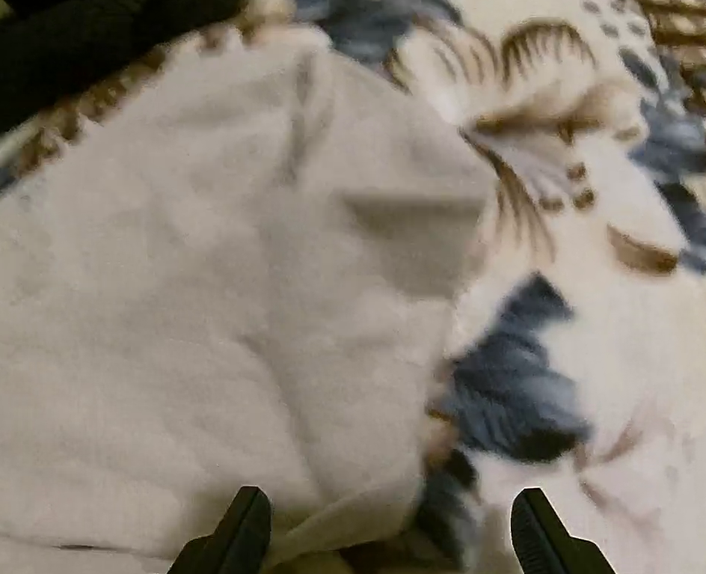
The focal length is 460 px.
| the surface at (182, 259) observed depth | 202mm |
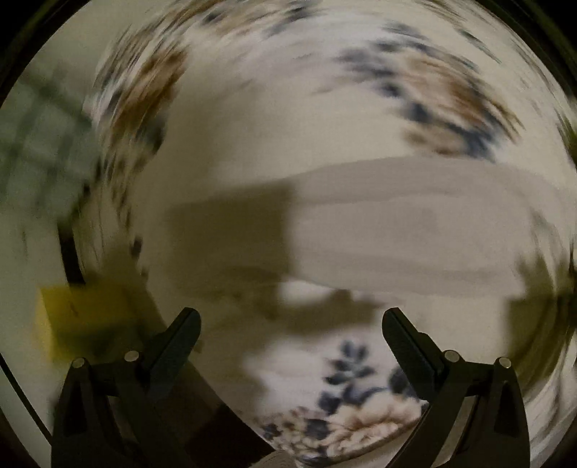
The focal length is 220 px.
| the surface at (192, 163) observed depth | 146mm |
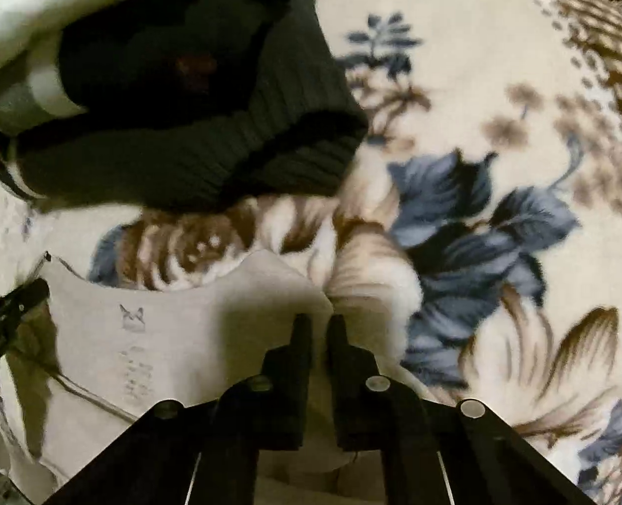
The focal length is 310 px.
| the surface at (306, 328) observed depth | 119mm |
